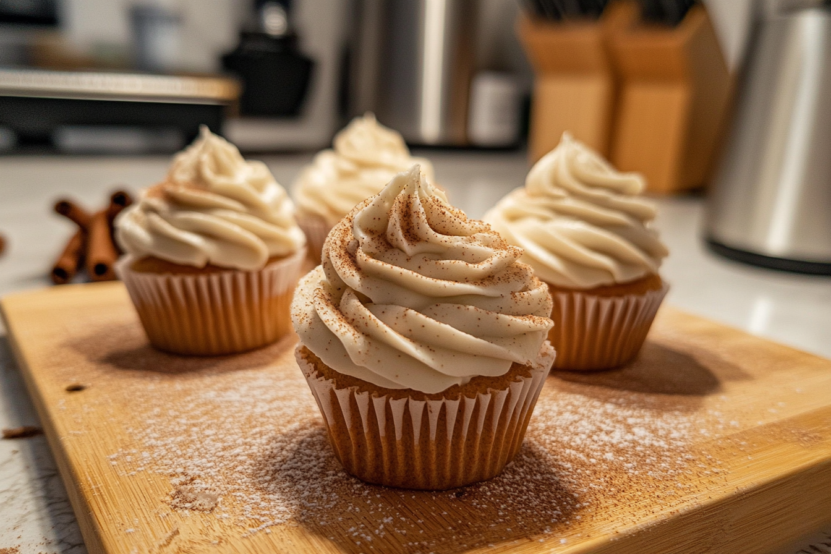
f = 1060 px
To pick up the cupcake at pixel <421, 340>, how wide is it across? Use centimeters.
Around 7.6 cm.
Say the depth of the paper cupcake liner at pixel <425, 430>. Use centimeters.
Around 31.7 cm.
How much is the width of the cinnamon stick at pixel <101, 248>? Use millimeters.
Around 13 mm.
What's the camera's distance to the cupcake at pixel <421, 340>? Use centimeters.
Around 31.0 cm.
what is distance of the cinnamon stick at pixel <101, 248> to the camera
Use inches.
Around 19.6 in.
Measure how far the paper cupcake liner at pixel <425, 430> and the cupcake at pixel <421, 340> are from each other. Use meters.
Around 0.029 m.
